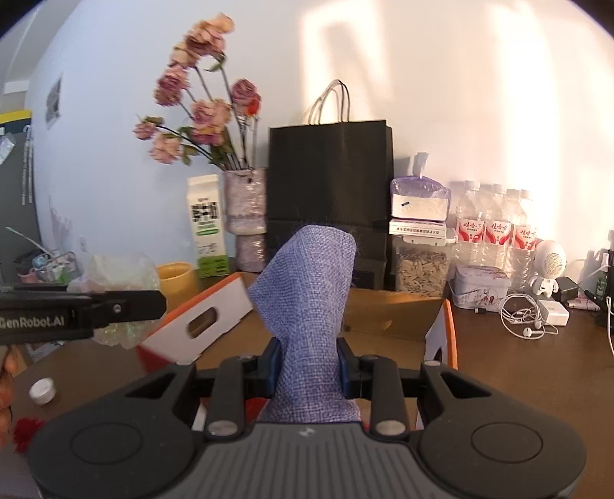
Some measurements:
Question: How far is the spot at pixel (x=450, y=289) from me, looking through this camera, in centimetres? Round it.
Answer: about 51 cm

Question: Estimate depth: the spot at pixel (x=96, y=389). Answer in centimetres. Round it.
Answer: about 28 cm

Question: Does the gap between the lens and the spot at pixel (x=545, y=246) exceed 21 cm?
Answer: yep

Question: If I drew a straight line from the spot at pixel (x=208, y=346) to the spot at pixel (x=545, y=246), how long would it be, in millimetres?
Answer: about 660 mm

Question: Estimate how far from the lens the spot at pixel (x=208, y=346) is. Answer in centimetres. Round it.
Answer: about 39 cm

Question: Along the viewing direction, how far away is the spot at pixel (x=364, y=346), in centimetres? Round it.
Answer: about 38 cm

